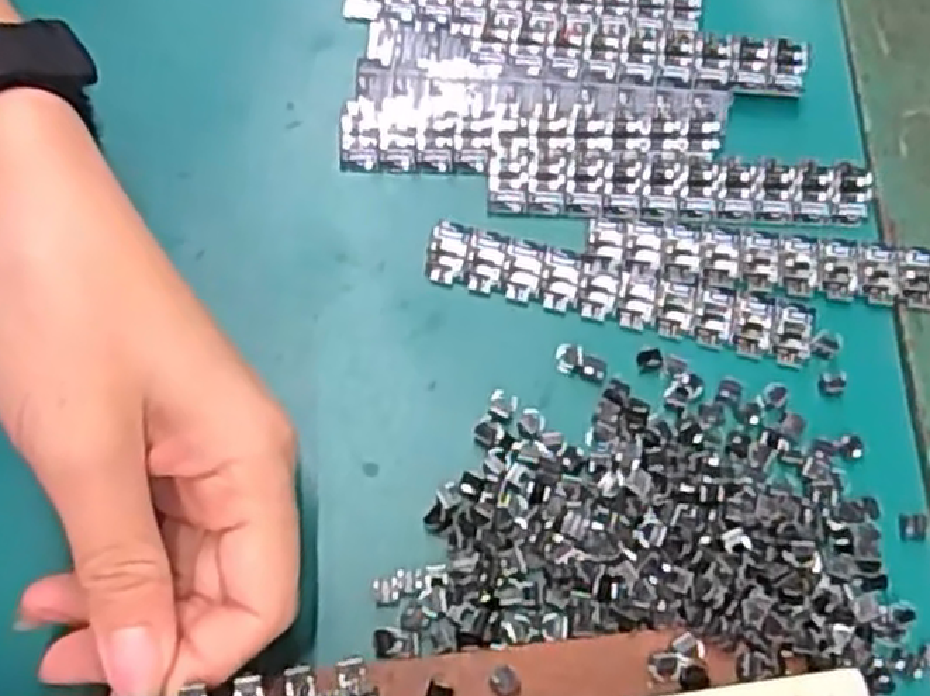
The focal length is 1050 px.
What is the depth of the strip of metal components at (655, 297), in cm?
29.8
